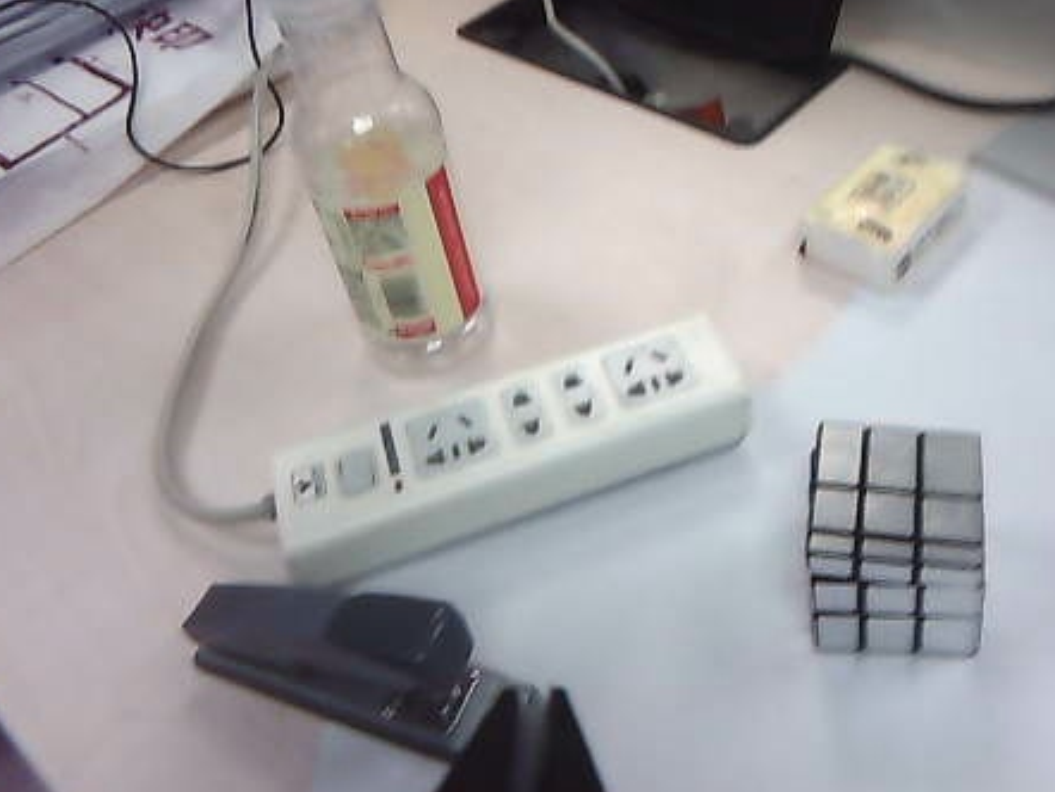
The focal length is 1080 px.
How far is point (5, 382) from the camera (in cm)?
55.6
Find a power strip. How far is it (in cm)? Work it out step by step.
Pixel: (392, 487)
Edge pixels: (280, 526), (737, 373)
Size in the image = sqrt((737 - 280)^2 + (526 - 373)^2) = 482 px
Physical size: about 19.4 cm
Depth = focal length * physical size / size in the image = 1080 * 19.4 / 482 = 43.5 cm
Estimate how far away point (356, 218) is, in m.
0.461
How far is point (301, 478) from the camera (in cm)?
44.1
